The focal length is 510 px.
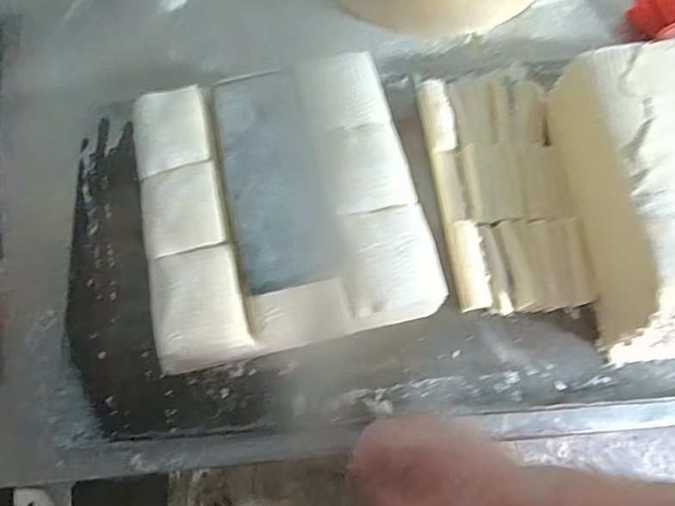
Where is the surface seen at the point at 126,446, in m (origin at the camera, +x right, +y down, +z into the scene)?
(-0.186, 0.170, 0.438)

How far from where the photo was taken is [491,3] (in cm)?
59.5

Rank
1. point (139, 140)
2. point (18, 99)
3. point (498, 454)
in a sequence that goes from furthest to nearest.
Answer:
point (18, 99)
point (139, 140)
point (498, 454)

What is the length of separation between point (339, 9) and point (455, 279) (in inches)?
14.25

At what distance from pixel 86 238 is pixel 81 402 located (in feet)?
0.52

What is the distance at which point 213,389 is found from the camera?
446 millimetres

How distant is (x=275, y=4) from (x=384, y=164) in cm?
33.4

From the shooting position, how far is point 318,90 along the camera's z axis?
445mm

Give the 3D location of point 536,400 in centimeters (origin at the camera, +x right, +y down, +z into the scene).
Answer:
(17.5, 13.0, 45.9)

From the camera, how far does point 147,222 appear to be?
413 millimetres

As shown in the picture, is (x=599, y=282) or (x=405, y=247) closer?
(x=405, y=247)

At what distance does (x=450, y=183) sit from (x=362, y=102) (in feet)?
0.42

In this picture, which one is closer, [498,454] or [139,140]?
[498,454]

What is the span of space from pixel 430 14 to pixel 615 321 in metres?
0.38

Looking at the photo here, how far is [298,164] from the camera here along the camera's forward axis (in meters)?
0.42

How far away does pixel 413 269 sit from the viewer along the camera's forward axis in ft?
1.30

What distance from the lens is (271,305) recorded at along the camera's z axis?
38.2 centimetres

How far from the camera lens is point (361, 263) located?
0.39 m

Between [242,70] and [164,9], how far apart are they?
137 mm

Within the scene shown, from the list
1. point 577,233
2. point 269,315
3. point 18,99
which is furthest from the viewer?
point 18,99

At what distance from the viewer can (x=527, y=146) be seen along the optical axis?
1.716 feet

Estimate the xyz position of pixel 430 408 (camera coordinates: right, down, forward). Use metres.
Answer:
(0.080, 0.135, 0.448)

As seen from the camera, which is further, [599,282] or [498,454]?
[599,282]
